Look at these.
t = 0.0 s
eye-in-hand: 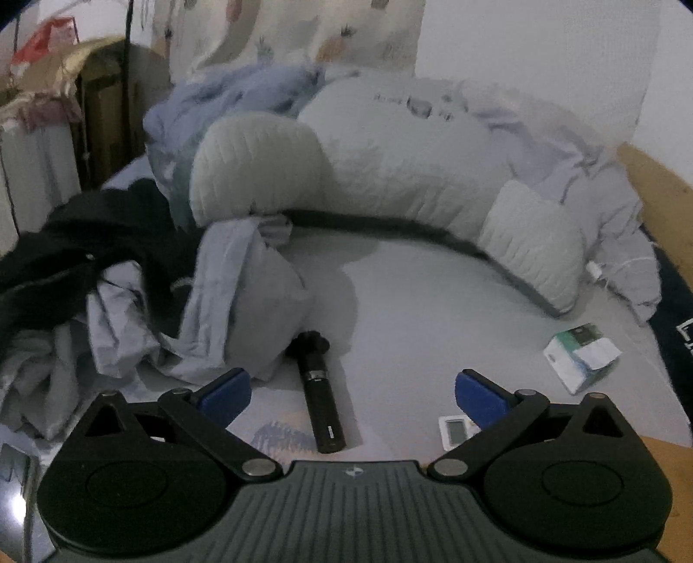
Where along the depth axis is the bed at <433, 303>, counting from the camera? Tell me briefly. Estimated at 0.530 meters.
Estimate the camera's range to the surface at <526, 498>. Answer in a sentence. The surface at <526, 498> sits about 0.046 meters away.
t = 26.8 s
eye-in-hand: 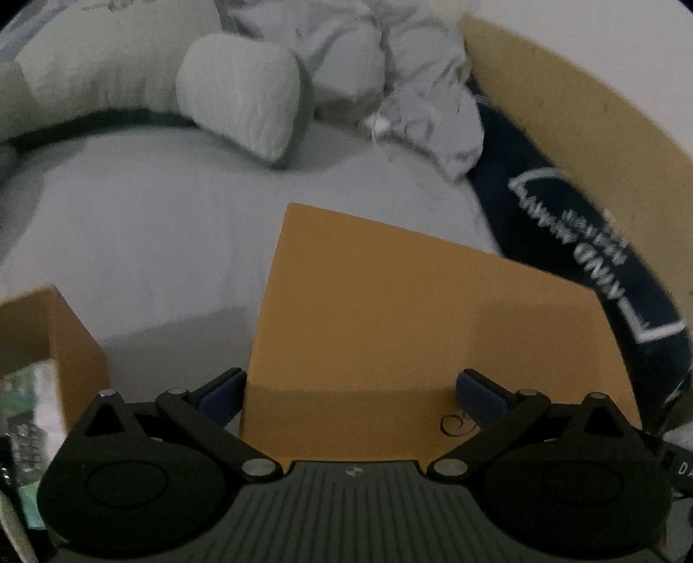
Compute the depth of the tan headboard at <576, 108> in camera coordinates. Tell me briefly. Around 0.634 meters.
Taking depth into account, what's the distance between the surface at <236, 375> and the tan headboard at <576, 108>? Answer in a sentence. They're about 1.011 meters apart.
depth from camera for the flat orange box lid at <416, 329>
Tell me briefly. Roughly 0.152 meters.
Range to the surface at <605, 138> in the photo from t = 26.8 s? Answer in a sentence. It's 0.580 meters away.
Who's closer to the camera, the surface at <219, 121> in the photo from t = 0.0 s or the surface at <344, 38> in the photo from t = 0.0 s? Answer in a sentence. The closer one is the surface at <219, 121> in the photo from t = 0.0 s.
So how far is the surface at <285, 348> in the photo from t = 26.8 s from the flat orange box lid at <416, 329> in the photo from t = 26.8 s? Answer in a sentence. I get 0.062 meters.
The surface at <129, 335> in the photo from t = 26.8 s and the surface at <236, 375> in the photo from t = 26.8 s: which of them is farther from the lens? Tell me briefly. the surface at <129, 335> in the photo from t = 26.8 s
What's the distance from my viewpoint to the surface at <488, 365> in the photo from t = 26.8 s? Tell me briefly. 0.158 meters from the camera.
